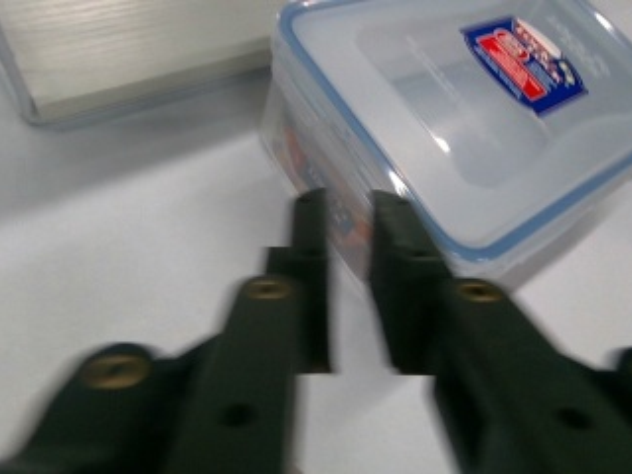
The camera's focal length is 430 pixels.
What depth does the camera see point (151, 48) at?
Point (151, 48) sits about 20.4 centimetres away.
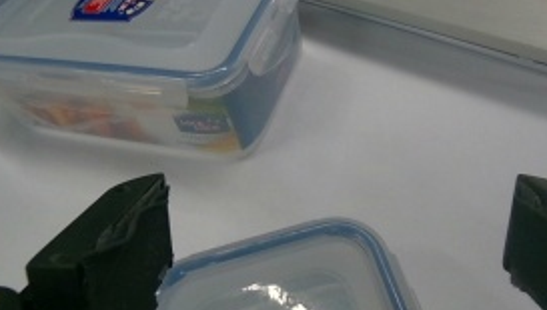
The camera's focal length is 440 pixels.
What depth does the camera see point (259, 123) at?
Point (259, 123) sits about 26.1 centimetres away.
